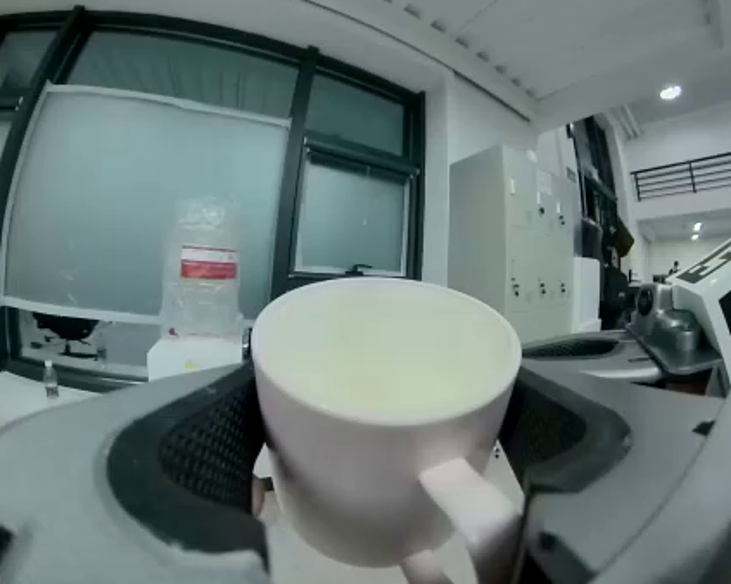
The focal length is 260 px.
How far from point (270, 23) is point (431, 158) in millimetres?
1359

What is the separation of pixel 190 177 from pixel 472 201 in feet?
5.002

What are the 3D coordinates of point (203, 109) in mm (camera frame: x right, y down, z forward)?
(-915, -949, 1079)

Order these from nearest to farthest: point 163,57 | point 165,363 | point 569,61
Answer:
point 165,363, point 163,57, point 569,61

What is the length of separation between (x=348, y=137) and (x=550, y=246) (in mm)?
1470

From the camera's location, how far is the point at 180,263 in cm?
71.4

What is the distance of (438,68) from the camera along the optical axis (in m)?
1.345

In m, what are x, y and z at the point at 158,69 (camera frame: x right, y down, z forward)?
(-1.259, -1.216, 0.951)

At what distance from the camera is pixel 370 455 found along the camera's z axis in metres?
0.071

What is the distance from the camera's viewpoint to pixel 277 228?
130.5 centimetres

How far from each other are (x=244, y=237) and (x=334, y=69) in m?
1.266

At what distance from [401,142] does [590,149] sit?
144.34 inches

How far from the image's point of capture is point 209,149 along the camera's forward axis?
114.7cm

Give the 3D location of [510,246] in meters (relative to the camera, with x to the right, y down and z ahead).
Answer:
(0.705, -0.203, 1.146)

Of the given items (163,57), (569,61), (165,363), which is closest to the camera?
(165,363)

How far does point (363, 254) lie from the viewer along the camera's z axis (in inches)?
63.84

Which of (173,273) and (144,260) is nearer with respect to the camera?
(173,273)

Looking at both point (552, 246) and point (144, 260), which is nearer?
point (144, 260)

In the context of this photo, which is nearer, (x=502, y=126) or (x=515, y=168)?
(x=515, y=168)

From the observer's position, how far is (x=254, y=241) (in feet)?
4.391

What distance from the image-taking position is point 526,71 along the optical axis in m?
1.442

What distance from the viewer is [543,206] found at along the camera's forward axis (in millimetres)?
1266

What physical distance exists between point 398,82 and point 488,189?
1.131 m
